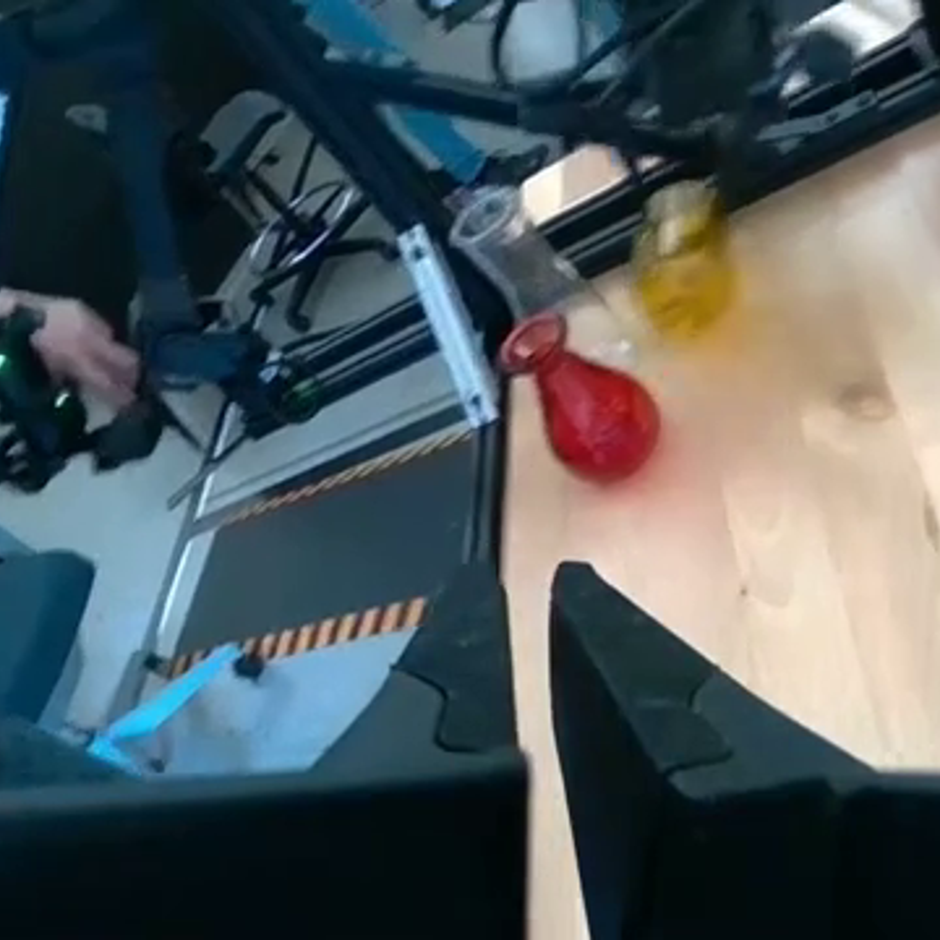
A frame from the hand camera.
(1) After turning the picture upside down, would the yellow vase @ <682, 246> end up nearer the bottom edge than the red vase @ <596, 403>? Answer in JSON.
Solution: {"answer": "yes"}
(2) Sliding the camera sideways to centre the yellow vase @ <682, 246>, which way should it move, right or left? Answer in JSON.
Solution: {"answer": "right"}
